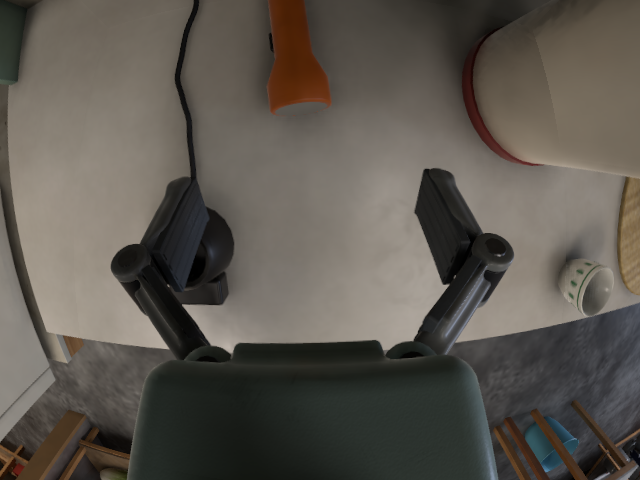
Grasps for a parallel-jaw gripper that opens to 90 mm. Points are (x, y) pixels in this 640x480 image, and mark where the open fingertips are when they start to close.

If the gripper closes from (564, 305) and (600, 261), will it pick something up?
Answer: Yes

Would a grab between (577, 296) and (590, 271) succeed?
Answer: No

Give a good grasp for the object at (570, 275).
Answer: [[567, 313], [597, 252]]

